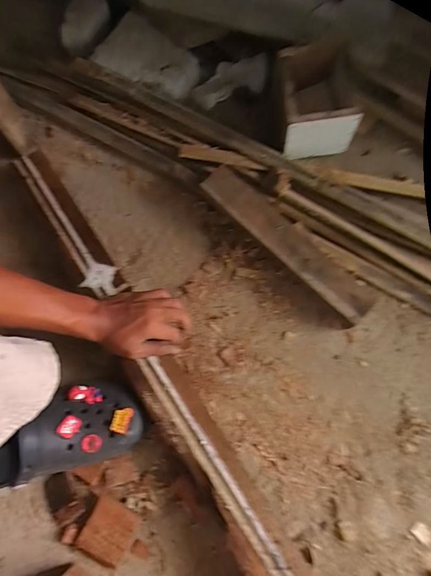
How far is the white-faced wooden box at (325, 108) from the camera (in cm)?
62.6
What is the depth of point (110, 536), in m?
0.42
